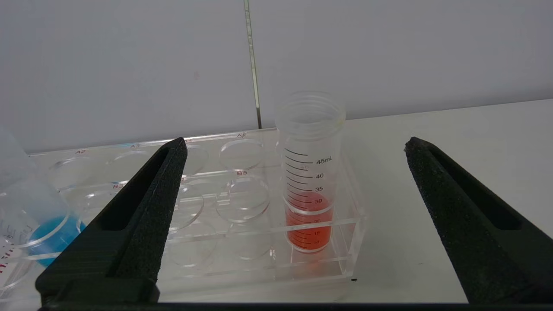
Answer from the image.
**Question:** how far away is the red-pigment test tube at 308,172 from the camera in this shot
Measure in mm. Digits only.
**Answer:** 128

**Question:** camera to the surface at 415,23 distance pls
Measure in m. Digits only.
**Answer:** 0.275

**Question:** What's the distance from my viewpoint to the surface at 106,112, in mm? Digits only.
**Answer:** 297

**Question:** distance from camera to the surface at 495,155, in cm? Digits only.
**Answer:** 28.6

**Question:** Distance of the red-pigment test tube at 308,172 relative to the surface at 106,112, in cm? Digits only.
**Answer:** 26.3

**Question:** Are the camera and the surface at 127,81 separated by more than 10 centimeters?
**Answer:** Yes.

